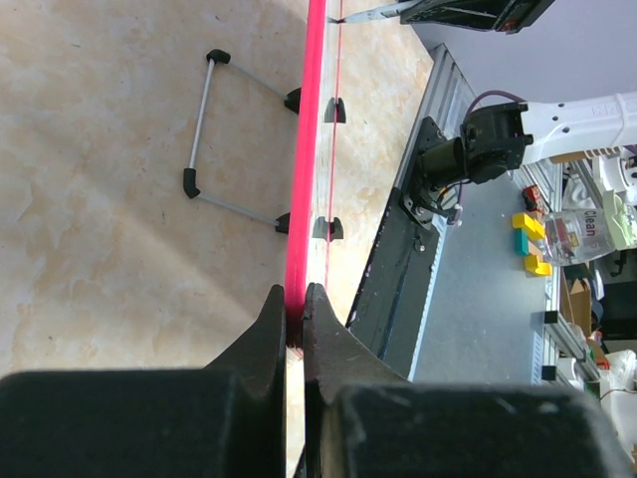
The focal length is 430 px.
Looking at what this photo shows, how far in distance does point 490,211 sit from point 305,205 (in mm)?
774

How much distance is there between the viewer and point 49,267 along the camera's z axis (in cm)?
27.7

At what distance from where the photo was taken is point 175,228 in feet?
1.151

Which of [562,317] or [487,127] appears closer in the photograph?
[487,127]

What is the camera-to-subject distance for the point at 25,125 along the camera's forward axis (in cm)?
28.3

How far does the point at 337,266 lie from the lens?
1.603 feet

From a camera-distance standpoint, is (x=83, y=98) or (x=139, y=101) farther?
(x=139, y=101)

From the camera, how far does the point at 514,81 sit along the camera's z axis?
84.2 cm

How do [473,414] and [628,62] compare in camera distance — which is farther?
[628,62]

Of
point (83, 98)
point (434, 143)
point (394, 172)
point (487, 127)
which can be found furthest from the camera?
point (434, 143)

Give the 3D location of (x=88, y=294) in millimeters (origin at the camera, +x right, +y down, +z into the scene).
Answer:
(-161, 39, 291)

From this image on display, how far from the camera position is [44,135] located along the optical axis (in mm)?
290

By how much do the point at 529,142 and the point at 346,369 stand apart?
0.536 metres

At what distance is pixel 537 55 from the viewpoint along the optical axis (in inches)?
31.14

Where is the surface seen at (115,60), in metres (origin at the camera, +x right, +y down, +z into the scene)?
(-0.165, -0.145, 0.340)

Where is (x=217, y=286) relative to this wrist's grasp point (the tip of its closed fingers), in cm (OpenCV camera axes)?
(-8.1, 2.1, 22.0)

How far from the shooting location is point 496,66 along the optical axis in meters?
0.832

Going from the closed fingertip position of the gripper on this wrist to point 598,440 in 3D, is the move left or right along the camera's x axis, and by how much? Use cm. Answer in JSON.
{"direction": "right", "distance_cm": 2.7}

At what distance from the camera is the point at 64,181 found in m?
0.294

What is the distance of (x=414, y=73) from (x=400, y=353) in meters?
0.461

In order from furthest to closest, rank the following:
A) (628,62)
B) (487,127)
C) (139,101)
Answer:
1. (628,62)
2. (487,127)
3. (139,101)

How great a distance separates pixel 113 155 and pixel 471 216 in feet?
1.989

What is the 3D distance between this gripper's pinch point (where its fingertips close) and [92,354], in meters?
0.211

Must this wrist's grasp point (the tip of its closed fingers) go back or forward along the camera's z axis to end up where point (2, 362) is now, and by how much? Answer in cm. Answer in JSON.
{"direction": "forward", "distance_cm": 10.0}

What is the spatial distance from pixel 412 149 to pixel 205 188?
0.380 m

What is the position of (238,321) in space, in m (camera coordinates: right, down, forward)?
(-0.071, 0.073, 0.377)

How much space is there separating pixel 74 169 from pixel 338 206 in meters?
0.290
